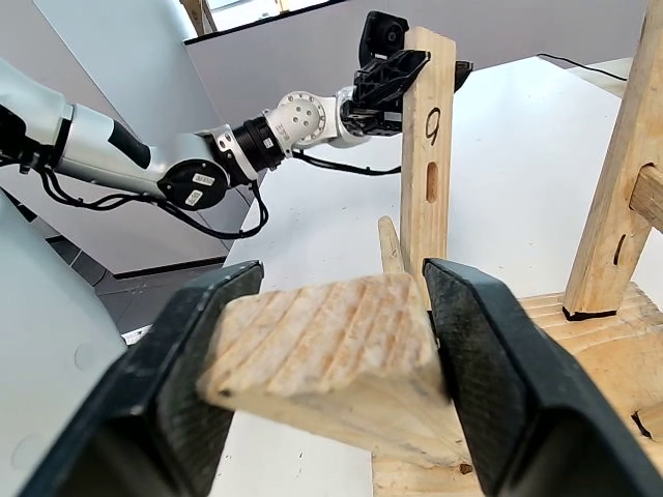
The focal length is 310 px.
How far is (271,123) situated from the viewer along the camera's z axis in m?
0.37

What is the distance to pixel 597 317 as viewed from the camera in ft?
0.81

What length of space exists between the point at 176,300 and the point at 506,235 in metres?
0.39

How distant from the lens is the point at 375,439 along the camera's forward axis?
0.09 m

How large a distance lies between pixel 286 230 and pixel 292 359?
1.513 feet

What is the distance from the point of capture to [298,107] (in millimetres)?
368

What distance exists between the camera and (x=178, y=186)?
0.35 m

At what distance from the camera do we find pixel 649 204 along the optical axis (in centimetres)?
17.7

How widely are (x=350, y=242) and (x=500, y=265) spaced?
0.19m

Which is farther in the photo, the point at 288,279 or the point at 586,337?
the point at 288,279

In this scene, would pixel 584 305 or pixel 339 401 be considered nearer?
pixel 339 401

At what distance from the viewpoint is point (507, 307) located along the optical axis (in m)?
0.06

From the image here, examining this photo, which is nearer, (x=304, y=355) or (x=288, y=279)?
(x=304, y=355)

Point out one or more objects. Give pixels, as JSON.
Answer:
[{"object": "grey partition", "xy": [125, 53]}]

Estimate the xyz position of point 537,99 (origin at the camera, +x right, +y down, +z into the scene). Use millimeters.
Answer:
(408, -325, 648)

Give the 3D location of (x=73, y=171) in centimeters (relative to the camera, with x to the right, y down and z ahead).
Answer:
(-26.3, -8.5, 31.0)

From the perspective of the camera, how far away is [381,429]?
8.1 cm

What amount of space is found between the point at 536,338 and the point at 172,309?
73 mm
